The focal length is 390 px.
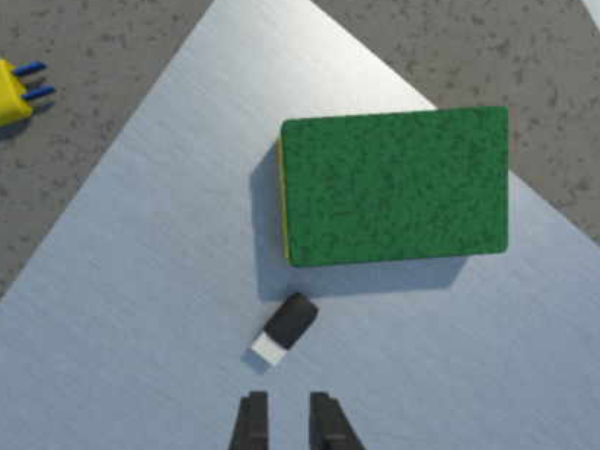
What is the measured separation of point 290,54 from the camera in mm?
228

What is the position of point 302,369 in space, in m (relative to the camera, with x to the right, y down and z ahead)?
(0.001, 0.088, 0.229)

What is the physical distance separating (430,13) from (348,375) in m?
0.212

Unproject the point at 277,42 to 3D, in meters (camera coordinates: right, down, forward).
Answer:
(-0.014, -0.099, 0.228)

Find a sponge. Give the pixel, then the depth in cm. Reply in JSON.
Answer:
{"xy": [395, 185], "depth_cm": 20.5}

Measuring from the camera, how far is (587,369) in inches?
9.88

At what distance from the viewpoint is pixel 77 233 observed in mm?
213

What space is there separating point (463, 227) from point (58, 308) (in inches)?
9.04

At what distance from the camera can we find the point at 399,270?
236 mm

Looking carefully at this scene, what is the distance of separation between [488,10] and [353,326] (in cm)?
19.3

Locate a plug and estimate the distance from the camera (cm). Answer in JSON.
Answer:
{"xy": [286, 328], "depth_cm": 21.3}

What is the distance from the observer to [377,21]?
9.25 inches

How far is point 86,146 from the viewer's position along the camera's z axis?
8.44 inches

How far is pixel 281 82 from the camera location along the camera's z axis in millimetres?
228

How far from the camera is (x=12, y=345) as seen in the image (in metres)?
0.207
